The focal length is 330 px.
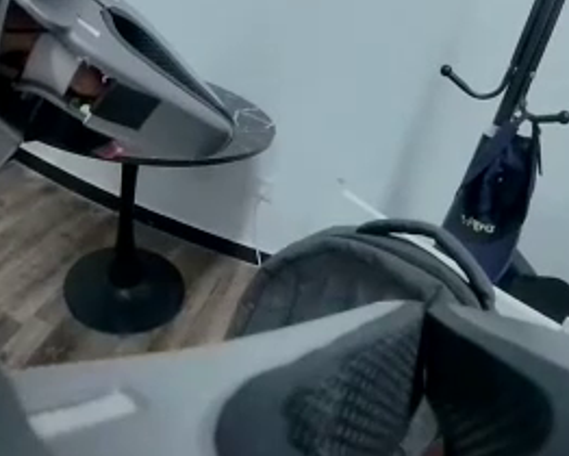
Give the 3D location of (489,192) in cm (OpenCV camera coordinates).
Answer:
(34.6, -4.9, 48.8)

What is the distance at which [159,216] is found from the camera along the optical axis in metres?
1.591

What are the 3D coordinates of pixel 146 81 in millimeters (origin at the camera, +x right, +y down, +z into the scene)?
(-62, -57, 137)

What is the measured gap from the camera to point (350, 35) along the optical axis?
1.074 metres

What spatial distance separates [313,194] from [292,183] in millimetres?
103

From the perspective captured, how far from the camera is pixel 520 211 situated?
467mm

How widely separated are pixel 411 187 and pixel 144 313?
1.120 m

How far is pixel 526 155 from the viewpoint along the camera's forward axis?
43.0 centimetres

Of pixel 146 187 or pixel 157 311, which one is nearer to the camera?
pixel 157 311

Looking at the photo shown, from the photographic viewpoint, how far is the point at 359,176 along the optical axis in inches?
53.27

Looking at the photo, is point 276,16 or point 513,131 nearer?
point 513,131

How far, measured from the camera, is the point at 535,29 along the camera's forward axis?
361mm

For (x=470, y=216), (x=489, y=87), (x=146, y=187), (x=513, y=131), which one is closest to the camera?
(x=513, y=131)

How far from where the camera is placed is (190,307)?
133.9 centimetres

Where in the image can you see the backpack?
[350, 281]

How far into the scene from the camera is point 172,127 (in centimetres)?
15.5

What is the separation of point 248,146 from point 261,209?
0.669m

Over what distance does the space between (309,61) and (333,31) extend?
0.486 feet
